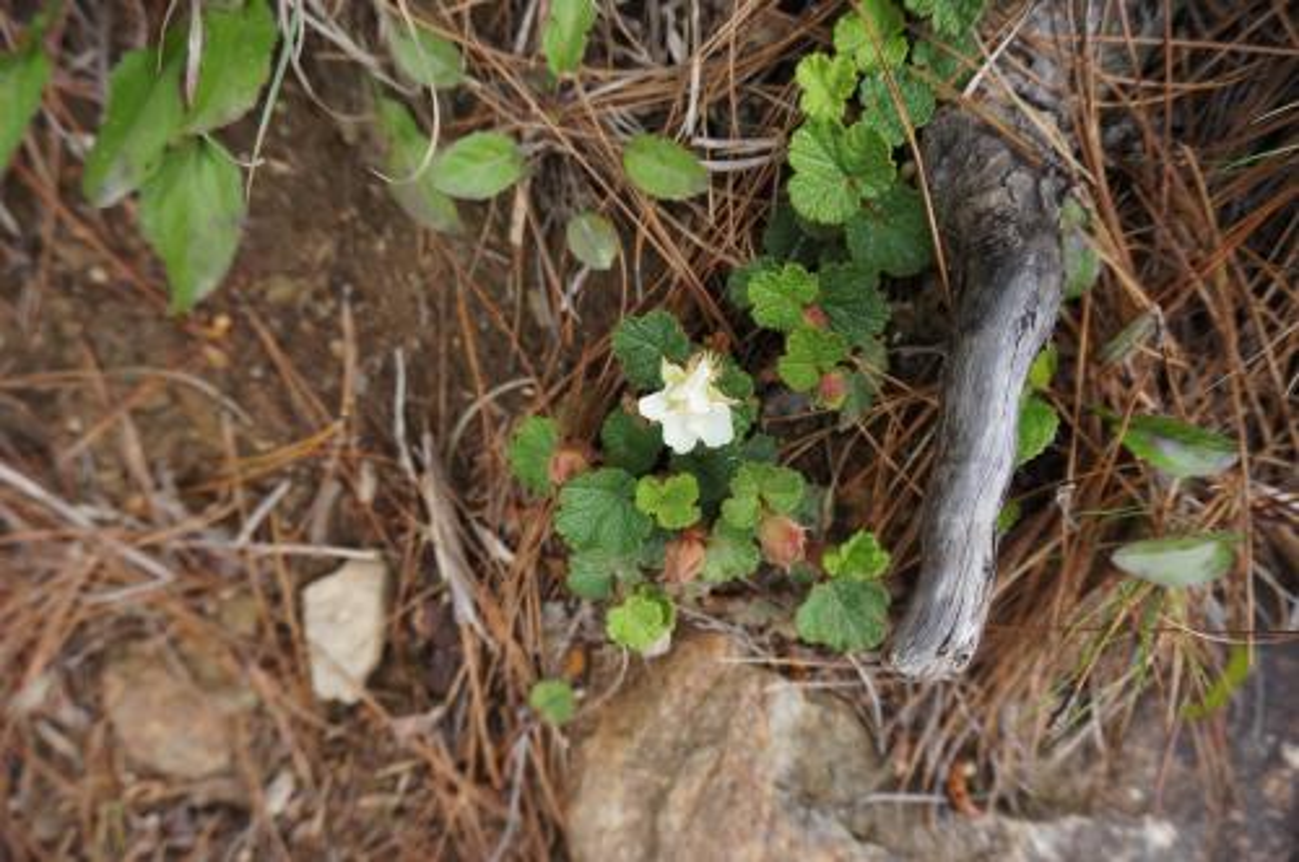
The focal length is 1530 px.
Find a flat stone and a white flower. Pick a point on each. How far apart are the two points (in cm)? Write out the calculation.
Flat stone: at (346, 629), depth: about 45.7 cm
White flower: at (689, 406), depth: about 33.9 cm
Difference across the image: about 11.9 cm
Depth difference = 45.7 - 33.9 = 11.8 cm
Total distance = sqrt(difference across the image^2 + depth difference^2) = sqrt(11.9^2 + 11.8^2) = 16.8 cm
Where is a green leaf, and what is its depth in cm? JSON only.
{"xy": [193, 216], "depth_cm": 41.2}
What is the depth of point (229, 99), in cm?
38.8
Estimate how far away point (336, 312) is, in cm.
45.1
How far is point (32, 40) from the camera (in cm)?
42.9
